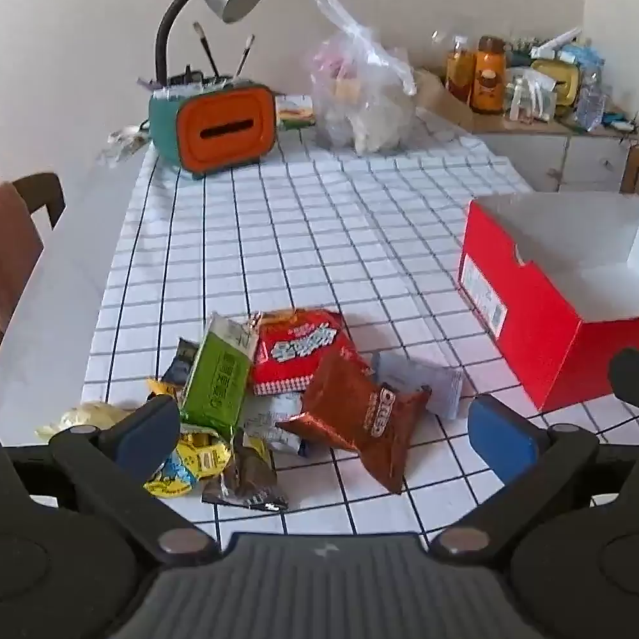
The real-world width of the green packet is close to 4.6 cm.
The green packet is at a depth of 35.7 cm.
